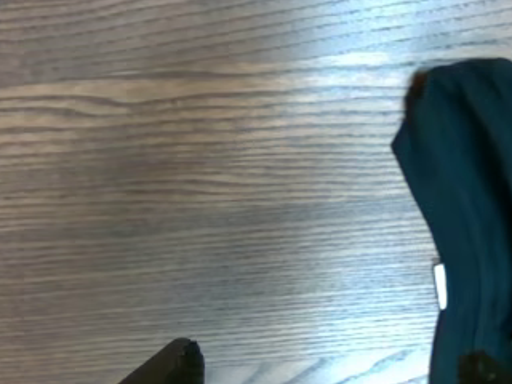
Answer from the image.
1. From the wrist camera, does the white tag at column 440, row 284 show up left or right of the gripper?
right
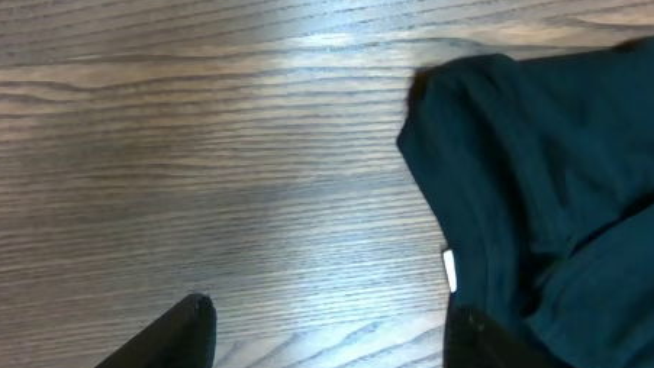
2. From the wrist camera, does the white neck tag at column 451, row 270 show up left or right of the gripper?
right
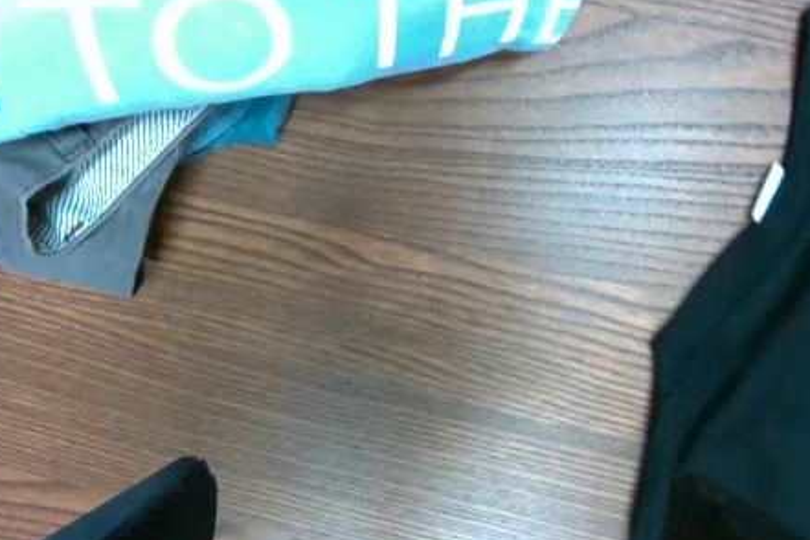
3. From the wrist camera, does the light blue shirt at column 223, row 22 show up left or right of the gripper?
left
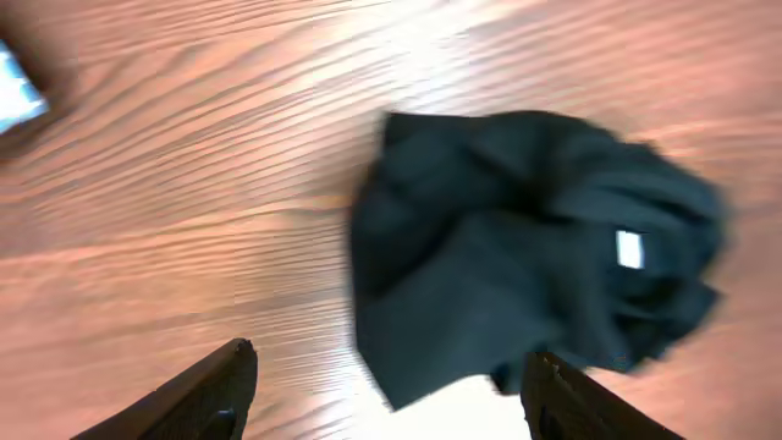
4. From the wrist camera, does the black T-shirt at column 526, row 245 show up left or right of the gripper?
right
